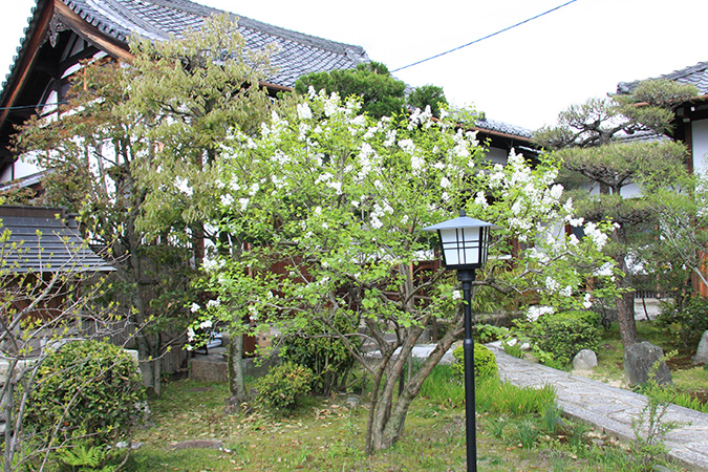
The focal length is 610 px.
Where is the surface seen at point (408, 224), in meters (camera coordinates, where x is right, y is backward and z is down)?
(0.48, -5.38, -0.10)

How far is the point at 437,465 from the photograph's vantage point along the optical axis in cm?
526

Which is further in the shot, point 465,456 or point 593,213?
point 593,213

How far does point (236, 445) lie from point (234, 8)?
1212cm

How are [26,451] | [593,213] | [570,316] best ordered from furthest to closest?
[593,213] → [570,316] → [26,451]

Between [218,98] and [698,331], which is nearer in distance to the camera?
[218,98]

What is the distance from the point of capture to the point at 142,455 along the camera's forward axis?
550 centimetres

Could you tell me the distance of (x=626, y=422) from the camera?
6214 mm

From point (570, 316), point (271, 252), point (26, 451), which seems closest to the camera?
point (26, 451)

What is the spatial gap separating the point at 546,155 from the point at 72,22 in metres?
9.68

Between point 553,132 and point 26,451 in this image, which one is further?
point 553,132

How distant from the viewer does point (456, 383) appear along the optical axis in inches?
313

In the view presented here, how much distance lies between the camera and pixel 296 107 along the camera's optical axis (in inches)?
277

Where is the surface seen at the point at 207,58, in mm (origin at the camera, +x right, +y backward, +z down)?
(-1815, -7598, -2199)

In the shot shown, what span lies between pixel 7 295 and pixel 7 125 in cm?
1368

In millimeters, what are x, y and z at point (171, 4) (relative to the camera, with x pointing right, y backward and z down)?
(-4093, -13816, -5191)

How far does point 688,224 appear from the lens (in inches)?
325

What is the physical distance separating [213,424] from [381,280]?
2644 mm

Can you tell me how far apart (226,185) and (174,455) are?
2.71 m

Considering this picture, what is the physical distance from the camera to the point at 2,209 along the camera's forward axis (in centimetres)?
697

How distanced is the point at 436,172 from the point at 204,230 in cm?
366

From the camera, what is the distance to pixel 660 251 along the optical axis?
8691 millimetres

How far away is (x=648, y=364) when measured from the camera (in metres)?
7.88
